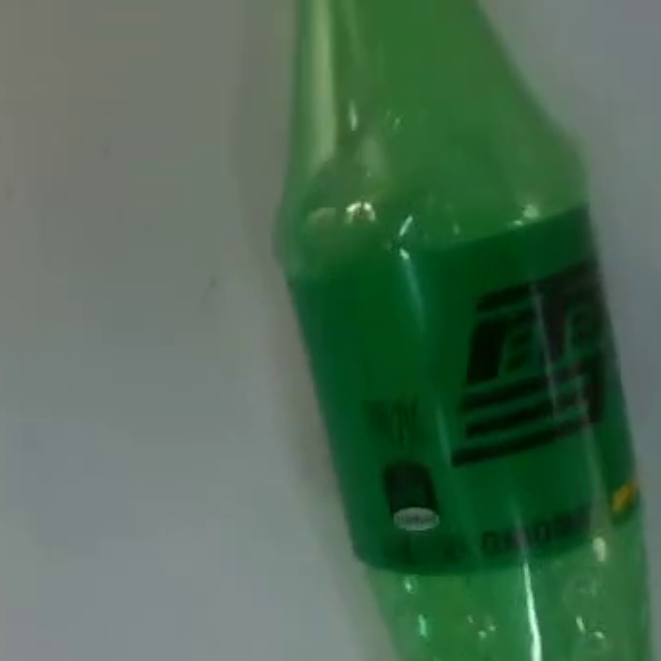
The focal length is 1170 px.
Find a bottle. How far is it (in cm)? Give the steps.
Position in the image: (435, 241)
Endpoints: (338, 483), (627, 426)
Size in the image = √((627 − 338)² + (483 − 426)²) = 295 px
True size ≈ 5.6 cm
Depth = focal length × true size / size in the image = 1170 × 5.6 / 295 = 22.2 cm
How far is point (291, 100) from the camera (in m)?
0.259
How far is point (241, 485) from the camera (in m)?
0.272
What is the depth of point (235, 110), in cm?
25.8
